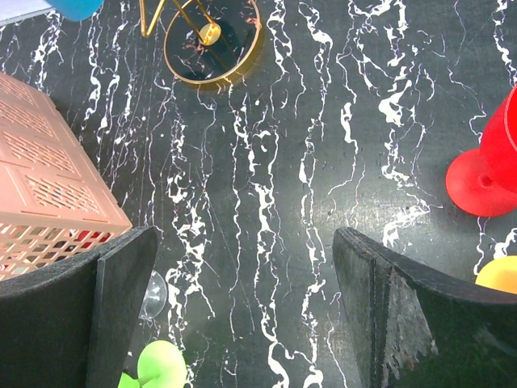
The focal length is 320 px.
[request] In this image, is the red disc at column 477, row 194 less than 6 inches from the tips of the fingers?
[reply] No
